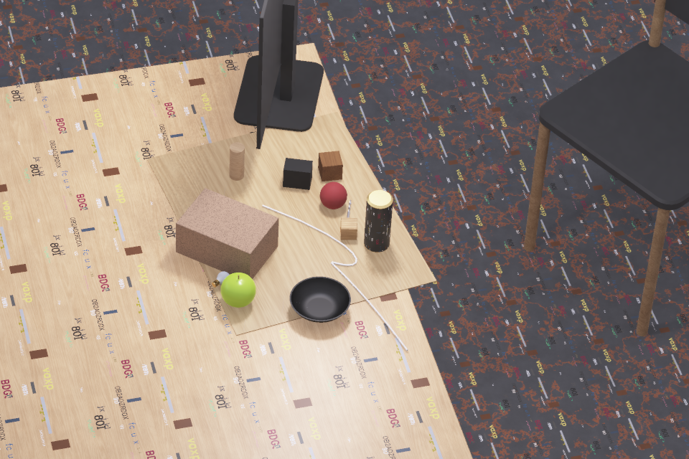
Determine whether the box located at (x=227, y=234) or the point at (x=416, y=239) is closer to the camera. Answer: Closer: the box located at (x=227, y=234)
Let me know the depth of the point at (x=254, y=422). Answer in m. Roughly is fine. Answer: The point at (x=254, y=422) sits about 5.0 m away.
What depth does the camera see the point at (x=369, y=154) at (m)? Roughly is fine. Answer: Close to 6.7 m.
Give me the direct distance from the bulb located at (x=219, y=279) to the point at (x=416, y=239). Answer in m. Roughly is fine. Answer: approx 1.4 m
